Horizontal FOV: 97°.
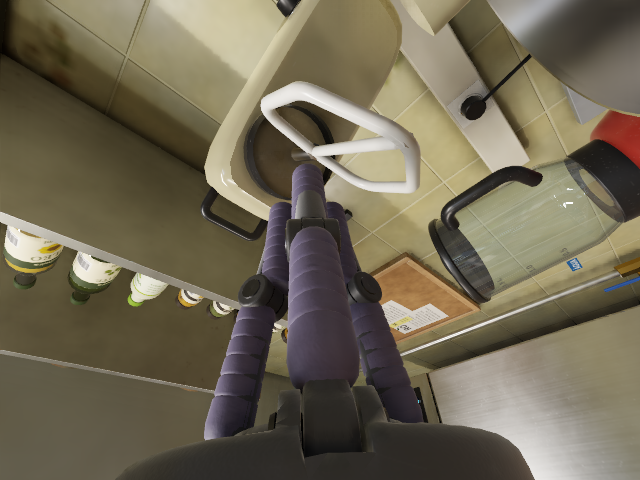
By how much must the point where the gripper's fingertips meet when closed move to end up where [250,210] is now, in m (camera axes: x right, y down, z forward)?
(-0.070, -0.021, 0.177)

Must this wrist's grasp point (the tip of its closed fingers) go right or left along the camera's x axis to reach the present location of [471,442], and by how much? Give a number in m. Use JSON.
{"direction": "right", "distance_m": 0.027}

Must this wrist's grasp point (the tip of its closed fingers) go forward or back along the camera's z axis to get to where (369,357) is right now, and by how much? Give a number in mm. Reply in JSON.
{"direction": "back", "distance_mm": 38}

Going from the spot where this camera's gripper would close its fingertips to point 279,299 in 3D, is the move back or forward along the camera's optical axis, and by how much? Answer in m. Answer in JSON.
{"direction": "back", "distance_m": 0.024}

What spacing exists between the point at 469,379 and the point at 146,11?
146.5 cm

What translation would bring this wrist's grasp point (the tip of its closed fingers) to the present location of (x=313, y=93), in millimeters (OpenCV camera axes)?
(2, -62, 11)

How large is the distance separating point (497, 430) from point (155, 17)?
148.3 centimetres

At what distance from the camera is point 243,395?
83 millimetres

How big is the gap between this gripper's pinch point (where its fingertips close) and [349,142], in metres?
0.078

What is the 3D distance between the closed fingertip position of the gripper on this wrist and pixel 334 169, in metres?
0.121

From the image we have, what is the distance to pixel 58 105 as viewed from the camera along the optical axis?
0.482 meters

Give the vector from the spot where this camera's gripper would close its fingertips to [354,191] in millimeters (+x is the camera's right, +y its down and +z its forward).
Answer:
(90, -107, 560)

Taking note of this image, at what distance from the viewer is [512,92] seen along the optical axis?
53.3cm

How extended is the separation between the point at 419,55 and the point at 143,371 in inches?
34.84

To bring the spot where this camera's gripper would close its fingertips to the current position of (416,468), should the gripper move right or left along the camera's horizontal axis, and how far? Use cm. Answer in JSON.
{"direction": "right", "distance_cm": 1.7}

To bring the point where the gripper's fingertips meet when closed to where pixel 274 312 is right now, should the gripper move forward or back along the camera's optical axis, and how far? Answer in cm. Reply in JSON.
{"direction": "back", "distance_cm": 2.5}

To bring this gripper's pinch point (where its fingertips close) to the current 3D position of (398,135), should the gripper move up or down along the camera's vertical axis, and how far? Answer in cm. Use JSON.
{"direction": "up", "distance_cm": 4.0}

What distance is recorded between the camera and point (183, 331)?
79.8cm

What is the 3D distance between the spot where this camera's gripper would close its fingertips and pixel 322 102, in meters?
0.059

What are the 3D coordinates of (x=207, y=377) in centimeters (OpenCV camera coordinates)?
(-31.1, 38.0, 77.7)
